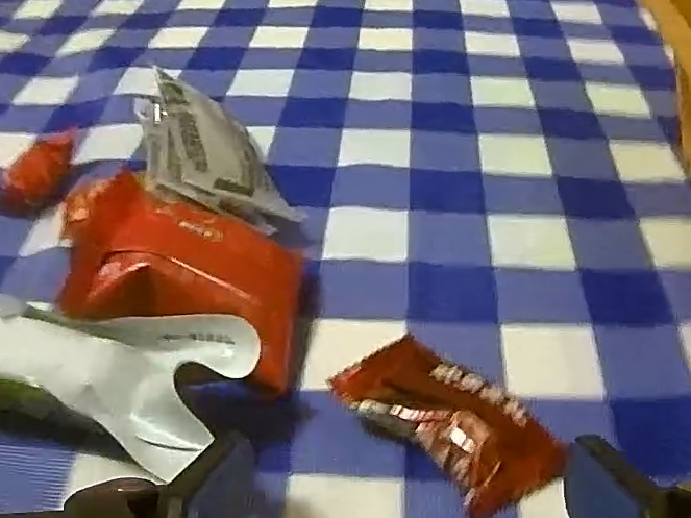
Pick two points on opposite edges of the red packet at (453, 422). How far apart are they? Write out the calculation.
True span ≈ 5.4 cm
Opposite edges: (376, 351), (530, 492)
Apparent span = √((530 - 376)² + (492 - 351)²) = 209 px
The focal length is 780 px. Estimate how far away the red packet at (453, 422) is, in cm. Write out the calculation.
Distance from the camera = focal length × true span / apparent span = 780 × 5.4 / 209 = 20.2 cm
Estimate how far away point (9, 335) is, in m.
0.19
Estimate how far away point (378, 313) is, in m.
0.23
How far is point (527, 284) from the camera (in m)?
0.25
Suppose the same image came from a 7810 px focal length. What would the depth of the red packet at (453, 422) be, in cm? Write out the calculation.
Distance from the camera = focal length × true span / apparent span = 7810 × 5.4 / 209 = 201.8 cm
